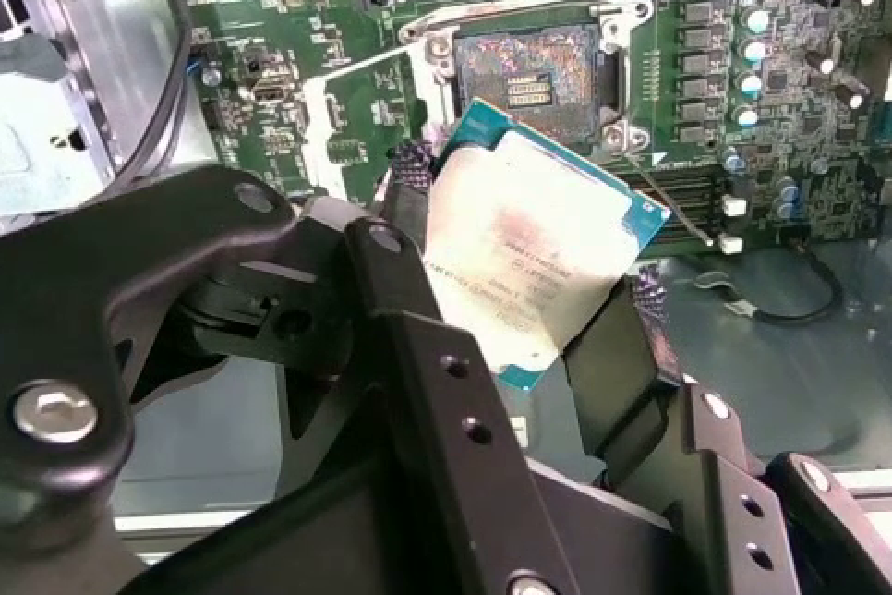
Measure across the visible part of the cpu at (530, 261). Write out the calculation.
True size ≈ 3.9 cm
Opposite edges: (429, 201), (602, 304)
Apparent size = sqrt((602 - 429)^2 + (304 - 201)^2) = 201 px
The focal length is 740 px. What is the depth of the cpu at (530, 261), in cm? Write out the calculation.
Depth = focal length * true size / apparent size = 740 * 3.9 / 201 = 14.4 cm
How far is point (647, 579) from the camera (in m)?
0.08
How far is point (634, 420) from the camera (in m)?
0.12
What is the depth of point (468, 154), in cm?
13.8
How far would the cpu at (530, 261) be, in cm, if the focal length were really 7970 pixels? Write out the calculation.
Depth = focal length * true size / apparent size = 7970 * 3.9 / 201 = 154.6 cm
